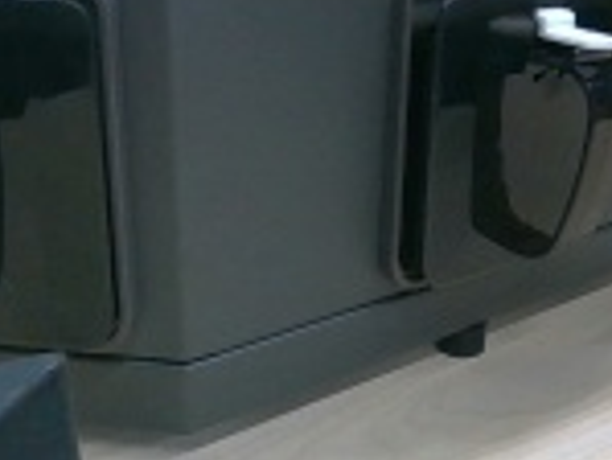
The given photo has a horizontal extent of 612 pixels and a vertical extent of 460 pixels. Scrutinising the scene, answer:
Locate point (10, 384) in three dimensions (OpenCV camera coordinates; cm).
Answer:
(-2.8, 1.5, 9.0)

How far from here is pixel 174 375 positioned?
21.9 cm

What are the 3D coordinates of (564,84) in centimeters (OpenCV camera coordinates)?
(6.9, -3.9, 23.5)

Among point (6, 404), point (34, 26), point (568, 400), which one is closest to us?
point (6, 404)

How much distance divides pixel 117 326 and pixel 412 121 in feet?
0.289

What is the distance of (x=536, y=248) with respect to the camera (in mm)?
250

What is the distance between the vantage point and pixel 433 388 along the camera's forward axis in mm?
266

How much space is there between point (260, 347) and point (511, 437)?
7.5cm

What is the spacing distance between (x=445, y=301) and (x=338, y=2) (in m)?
0.103

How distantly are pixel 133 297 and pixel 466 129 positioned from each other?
3.74 inches

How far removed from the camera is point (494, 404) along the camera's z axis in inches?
10.15

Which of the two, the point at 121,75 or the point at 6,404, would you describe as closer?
the point at 6,404

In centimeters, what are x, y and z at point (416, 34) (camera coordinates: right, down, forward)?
(2.8, -4.7, 22.1)

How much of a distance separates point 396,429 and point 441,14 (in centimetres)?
11.2

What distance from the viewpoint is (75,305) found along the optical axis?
0.212m

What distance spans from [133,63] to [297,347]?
0.087 m

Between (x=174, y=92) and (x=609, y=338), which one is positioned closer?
(x=174, y=92)

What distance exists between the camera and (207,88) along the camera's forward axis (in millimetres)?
195

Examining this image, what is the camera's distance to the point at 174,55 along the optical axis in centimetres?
18.9

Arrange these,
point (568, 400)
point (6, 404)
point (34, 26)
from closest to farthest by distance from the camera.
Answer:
1. point (6, 404)
2. point (34, 26)
3. point (568, 400)

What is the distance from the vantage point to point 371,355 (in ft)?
0.849

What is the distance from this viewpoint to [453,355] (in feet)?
0.925
